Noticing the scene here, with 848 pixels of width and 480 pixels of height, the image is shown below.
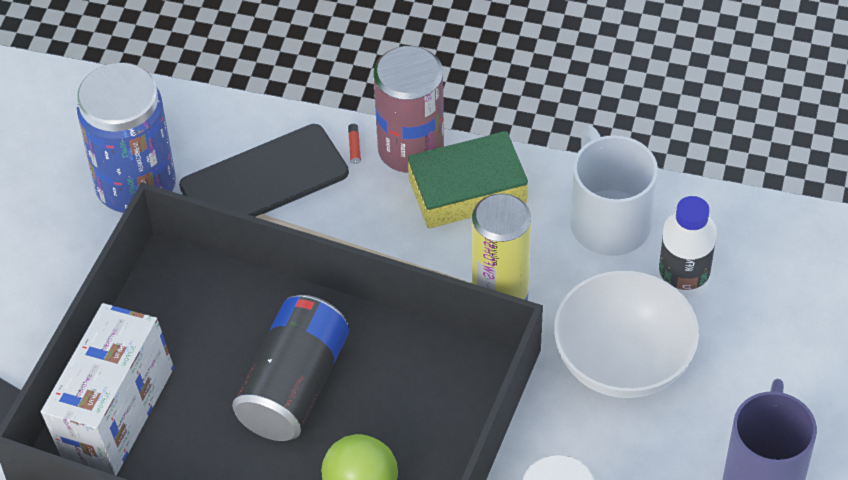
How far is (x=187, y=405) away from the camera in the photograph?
1986 mm

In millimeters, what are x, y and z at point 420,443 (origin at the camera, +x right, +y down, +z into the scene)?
(-3, 183, 1958)

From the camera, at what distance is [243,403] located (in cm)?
192.4

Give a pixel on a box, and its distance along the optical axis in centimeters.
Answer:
(108, 388), 190.1 centimeters

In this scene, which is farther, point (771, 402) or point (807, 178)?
point (807, 178)

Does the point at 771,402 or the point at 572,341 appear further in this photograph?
the point at 572,341

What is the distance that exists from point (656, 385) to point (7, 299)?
0.619 meters

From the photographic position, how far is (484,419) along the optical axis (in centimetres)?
197.2

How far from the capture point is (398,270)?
1.990m

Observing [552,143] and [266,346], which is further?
[552,143]

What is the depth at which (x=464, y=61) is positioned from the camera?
306.7 centimetres

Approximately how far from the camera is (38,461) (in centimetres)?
188.3

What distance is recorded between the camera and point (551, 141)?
298.0 cm

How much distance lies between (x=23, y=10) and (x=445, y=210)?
4.098ft

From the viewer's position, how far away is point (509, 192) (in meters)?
2.092

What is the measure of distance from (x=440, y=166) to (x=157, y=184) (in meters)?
0.273

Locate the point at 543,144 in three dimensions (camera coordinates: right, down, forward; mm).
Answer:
(163, -131, 2977)

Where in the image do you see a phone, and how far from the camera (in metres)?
[270, 173], 2.134 metres

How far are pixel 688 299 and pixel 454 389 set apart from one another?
242mm
